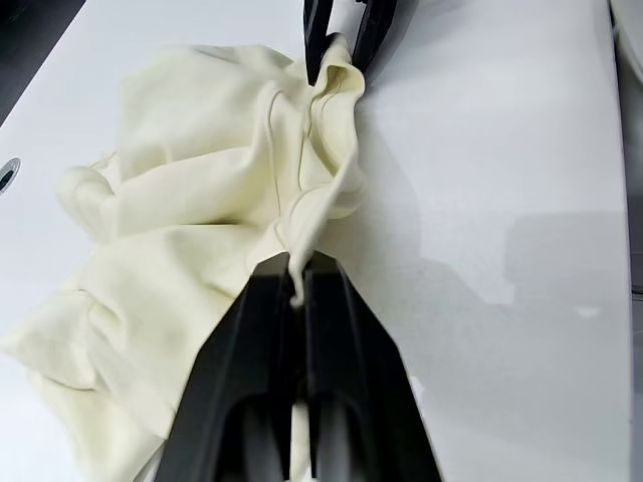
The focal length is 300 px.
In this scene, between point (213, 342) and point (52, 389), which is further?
point (52, 389)

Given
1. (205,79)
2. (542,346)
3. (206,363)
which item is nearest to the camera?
(206,363)

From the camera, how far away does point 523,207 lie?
132mm

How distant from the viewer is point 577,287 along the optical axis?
4.47 inches

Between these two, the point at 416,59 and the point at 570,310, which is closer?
the point at 570,310

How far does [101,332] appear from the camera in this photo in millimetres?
131

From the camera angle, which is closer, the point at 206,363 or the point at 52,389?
the point at 206,363

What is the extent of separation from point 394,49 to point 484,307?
17.4cm

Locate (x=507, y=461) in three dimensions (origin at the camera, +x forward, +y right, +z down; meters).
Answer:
(0.101, 0.063, 0.069)

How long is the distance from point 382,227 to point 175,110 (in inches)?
4.53

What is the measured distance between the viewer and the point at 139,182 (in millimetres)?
142

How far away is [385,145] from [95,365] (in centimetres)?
18.3

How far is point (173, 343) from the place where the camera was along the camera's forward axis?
0.390 feet

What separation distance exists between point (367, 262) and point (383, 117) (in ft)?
0.307

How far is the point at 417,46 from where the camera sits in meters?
0.193

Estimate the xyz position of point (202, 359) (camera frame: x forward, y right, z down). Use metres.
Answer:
(0.063, -0.024, 0.022)

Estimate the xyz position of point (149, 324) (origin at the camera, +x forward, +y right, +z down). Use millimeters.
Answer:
(122, -68, 28)

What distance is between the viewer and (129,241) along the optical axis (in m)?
0.135

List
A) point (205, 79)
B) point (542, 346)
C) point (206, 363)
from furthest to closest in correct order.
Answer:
1. point (205, 79)
2. point (542, 346)
3. point (206, 363)

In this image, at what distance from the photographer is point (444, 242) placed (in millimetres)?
140

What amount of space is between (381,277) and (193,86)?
13.0cm

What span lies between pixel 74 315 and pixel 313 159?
13.3cm

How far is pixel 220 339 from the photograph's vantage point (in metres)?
0.064
